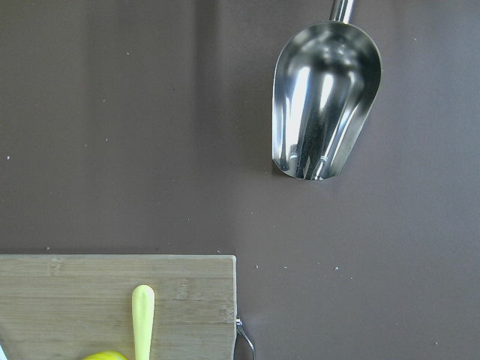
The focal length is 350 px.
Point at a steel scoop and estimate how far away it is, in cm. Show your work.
Location: (325, 112)
Opposite edges: (273, 87), (377, 92)
Apparent span = √((377 - 273)² + (92 - 87)²) = 104 px
Actual span ≈ 9.4 cm
Depth = focal length · actual span / apparent span = 350 · 9.4 / 104 = 31.6 cm
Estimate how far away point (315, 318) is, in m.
0.35
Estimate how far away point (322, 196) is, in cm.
35.2
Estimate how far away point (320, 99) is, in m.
0.33
